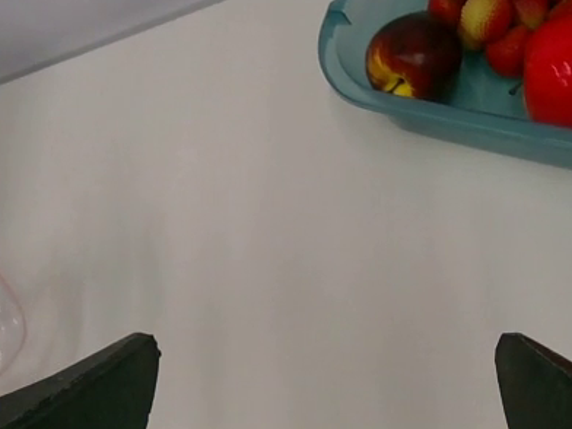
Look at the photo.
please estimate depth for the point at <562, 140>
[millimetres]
The point at <562, 140> sits about 341 mm away.
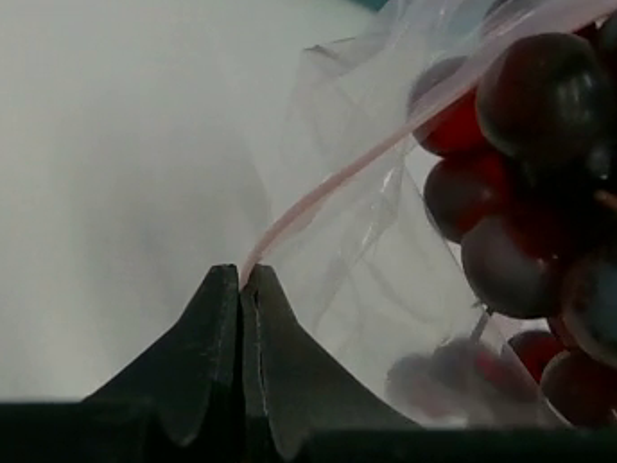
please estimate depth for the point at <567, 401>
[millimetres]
The point at <567, 401> sits about 129 mm away.
